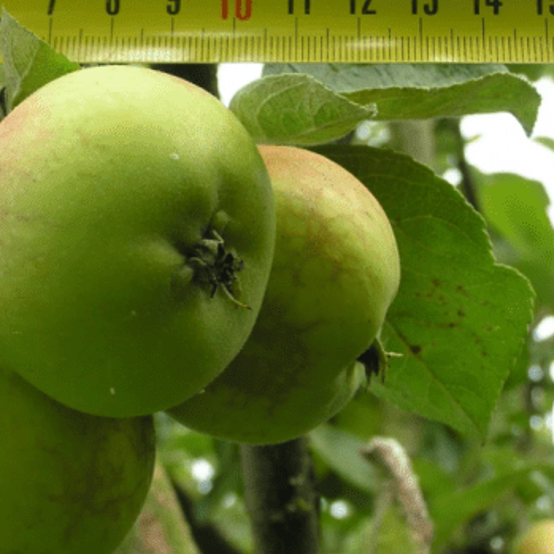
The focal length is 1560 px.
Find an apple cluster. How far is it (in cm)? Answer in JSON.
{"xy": [0, 297], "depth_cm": 23.9}
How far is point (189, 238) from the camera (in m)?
0.24
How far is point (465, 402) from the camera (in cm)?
30.7
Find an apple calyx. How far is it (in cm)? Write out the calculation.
Pixel: (216, 267)
Edges: (200, 238), (240, 307)
Apparent size = √((240 - 200)² + (307 - 238)²) = 80 px
Real size ≈ 1.2 cm
Depth = focal length × real size / apparent size = 1560 × 1.2 / 80 = 23.4 cm
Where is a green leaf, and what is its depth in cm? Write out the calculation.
Pixel: (442, 296)
Edges: (400, 156), (483, 435)
Apparent size = √((483 - 400)² + (435 - 156)²) = 291 px
Real size ≈ 5.6 cm
Depth = focal length × real size / apparent size = 1560 × 5.6 / 291 = 30.0 cm
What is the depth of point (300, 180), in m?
0.27
